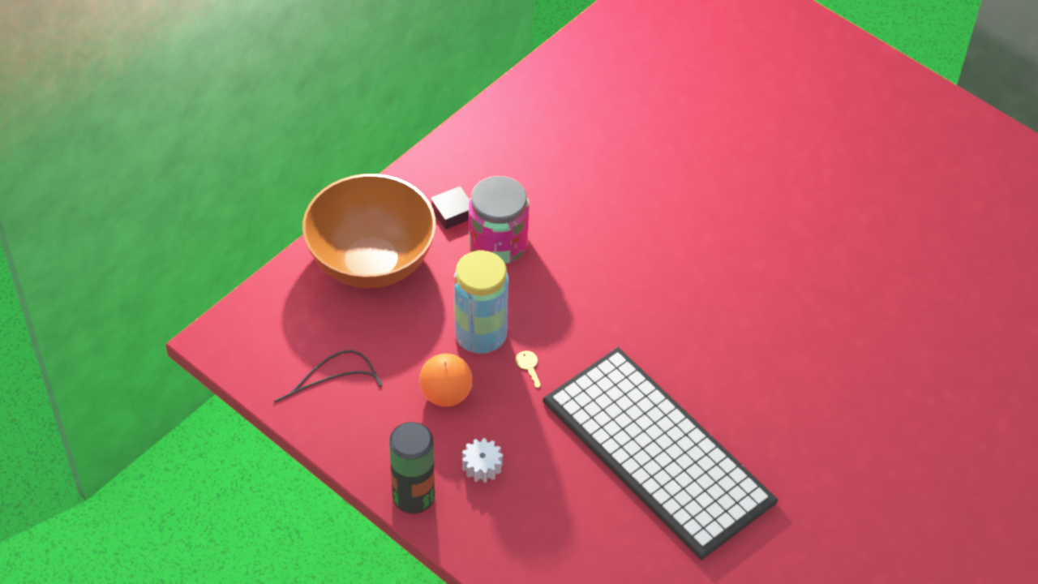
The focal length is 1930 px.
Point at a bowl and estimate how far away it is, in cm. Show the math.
Location: (369, 229)
Edges: (303, 231), (434, 231)
Span in the image = 434 - 303 = 131 px
True span ~ 17.6 cm
Depth = focal length * true span / span in the image = 1930 * 17.6 / 131 = 259.3 cm
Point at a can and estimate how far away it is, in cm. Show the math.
Location: (412, 467)
Edges: (390, 468), (433, 466)
Span in the image = sqrt((433 - 390)**2 + (468 - 466)**2) = 43 px
True span ~ 5.2 cm
Depth = focal length * true span / span in the image = 1930 * 5.2 / 43 = 233.4 cm
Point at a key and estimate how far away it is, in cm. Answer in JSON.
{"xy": [528, 364], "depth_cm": 252.9}
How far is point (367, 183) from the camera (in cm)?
263.6
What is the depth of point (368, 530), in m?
3.236
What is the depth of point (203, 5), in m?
2.750
